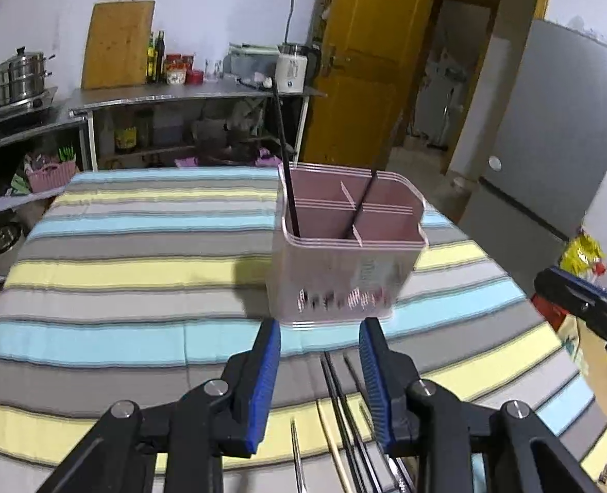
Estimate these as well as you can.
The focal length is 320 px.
quick q: the steel counter at (158, 98) farther from cam than the yellow door at (369, 46)? Answer: no
If I drew a straight line from pixel (149, 148) to the pink divided utensil holder at (349, 262), how long would it be? Answer: 56.9 inches
Measure how far the yellow door at (369, 46) and the striped tablecloth at (117, 273) are from each other. Answer: 69.5 inches
checking depth order, the striped tablecloth at (117, 273) or the pink divided utensil holder at (349, 262) nearer the camera? Answer: the pink divided utensil holder
Compute the depth of the grey fridge at (555, 123) in camera coordinates. Answer: 32.5 inches
